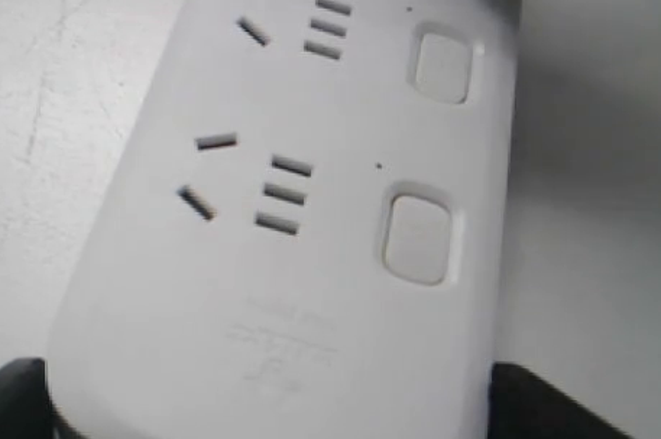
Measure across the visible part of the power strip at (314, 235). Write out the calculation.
Real size ≈ 6.9 cm
Edge pixels: (99, 217), (499, 251)
Size in the image = √((499 - 99)² + (251 - 217)²) = 401 px
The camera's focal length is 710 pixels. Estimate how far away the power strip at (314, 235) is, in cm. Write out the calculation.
Depth = focal length × real size / size in the image = 710 × 6.9 / 401 = 12.2 cm
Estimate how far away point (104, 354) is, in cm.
10.5
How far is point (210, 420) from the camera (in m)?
0.102
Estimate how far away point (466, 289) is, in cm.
11.8
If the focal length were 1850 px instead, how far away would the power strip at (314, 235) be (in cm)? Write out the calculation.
Depth = focal length × real size / size in the image = 1850 × 6.9 / 401 = 31.8 cm
